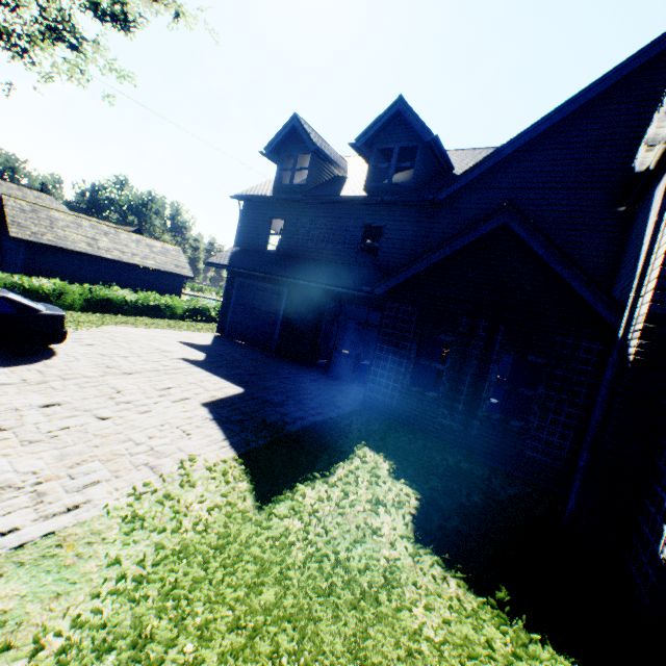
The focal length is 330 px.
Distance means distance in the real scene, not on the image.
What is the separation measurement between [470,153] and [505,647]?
55.5 ft

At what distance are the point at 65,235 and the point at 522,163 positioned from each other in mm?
25286

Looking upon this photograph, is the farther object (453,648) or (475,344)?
(475,344)

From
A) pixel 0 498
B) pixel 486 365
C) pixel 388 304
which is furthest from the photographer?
pixel 388 304

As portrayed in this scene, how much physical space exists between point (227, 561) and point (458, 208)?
11114 mm

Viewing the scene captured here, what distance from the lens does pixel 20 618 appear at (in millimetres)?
2941

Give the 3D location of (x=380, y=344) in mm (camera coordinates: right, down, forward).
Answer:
(1335, 337, 9391)

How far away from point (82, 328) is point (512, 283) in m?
13.7

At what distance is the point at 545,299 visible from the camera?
24.1 ft

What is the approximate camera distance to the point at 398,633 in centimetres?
339

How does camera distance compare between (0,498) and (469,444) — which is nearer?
(0,498)

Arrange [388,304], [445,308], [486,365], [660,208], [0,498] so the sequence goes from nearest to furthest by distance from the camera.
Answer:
[0,498]
[660,208]
[486,365]
[445,308]
[388,304]

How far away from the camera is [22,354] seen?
8383 millimetres

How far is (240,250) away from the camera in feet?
53.4

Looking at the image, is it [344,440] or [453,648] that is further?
[344,440]

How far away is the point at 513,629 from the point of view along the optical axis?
3551 millimetres

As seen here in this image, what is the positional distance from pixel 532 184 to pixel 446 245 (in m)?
4.26

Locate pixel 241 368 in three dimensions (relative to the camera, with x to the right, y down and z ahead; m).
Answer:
(-2.98, 1.17, 10.89)

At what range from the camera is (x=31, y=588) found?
10.4ft

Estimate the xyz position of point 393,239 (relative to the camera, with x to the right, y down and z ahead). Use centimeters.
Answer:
(221, -338, 1209)

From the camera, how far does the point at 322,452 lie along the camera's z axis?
20.7 ft

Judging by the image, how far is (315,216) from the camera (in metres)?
14.1

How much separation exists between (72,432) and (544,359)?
918 centimetres
